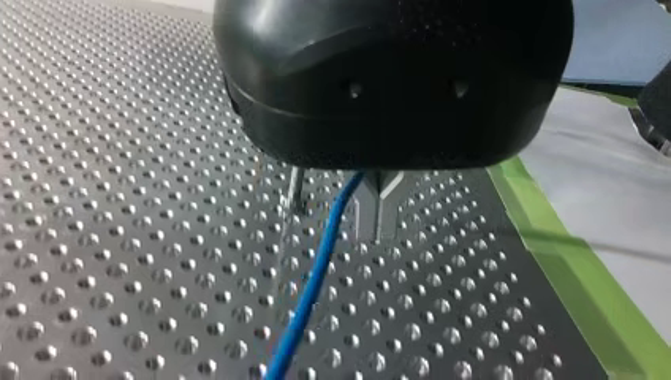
What depth does the camera see the spot at pixel (x=144, y=246) at?
9.6 inches
How far into the scene is the spot at pixel (x=84, y=192), counting from the camera?
10.8 inches
Tell me the distance from the viewpoint to the spot at pixel (x=113, y=225).
9.9 inches
What's the range from the camera to the spot at pixel (x=60, y=235)?
9.4 inches
In terms of depth, which comes first from the camera: the spot at pixel (x=94, y=326) or the spot at pixel (x=477, y=230)?
The spot at pixel (x=94, y=326)
Give the 3D distance separating the spot at pixel (x=94, y=326) and the spot at pixel (x=652, y=75).
33.9 inches
